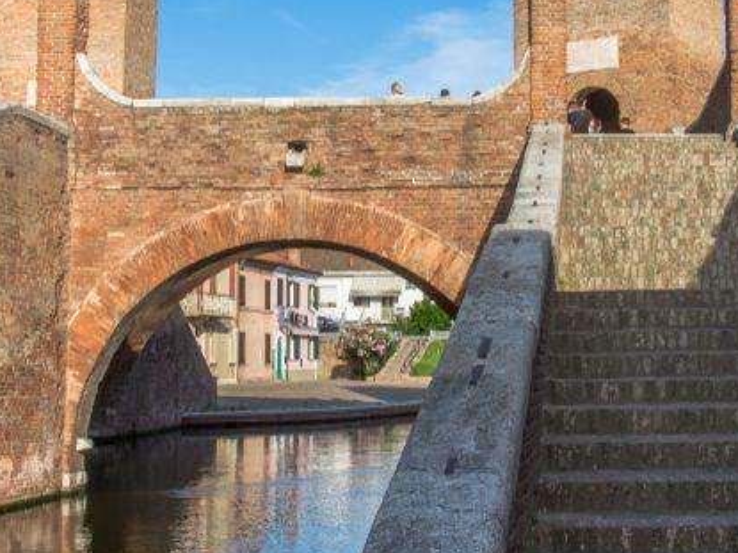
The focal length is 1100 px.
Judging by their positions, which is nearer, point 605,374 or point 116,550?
point 605,374

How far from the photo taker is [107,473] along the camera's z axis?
16.5 m

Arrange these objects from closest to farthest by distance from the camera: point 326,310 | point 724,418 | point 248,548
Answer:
point 724,418 < point 248,548 < point 326,310

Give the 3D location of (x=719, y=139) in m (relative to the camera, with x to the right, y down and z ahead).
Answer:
(4.21, -1.65, 13.06)

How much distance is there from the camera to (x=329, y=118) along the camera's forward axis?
12969 mm

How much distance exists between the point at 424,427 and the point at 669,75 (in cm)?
2059

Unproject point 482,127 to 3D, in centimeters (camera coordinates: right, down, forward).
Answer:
(133, -175, 1268)

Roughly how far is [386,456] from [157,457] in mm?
3954

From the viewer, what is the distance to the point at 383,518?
11.3 feet

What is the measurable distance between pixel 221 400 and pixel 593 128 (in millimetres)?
12785

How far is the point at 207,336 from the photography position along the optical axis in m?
38.1

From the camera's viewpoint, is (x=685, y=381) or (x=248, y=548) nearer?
(x=685, y=381)

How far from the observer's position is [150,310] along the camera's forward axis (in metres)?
14.8

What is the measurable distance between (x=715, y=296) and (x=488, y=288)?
2.63m

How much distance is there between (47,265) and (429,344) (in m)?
33.6

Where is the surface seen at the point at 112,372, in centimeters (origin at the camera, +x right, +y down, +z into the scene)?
(-473, 176, 2040)

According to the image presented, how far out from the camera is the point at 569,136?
13346 millimetres

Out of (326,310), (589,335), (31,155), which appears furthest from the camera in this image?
(326,310)

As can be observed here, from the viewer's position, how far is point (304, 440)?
73.3 feet

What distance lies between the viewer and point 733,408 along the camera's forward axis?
567 centimetres

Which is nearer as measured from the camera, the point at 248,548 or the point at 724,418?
the point at 724,418

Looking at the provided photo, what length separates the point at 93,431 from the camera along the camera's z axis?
20.8 m

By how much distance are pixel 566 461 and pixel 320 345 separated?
140 feet
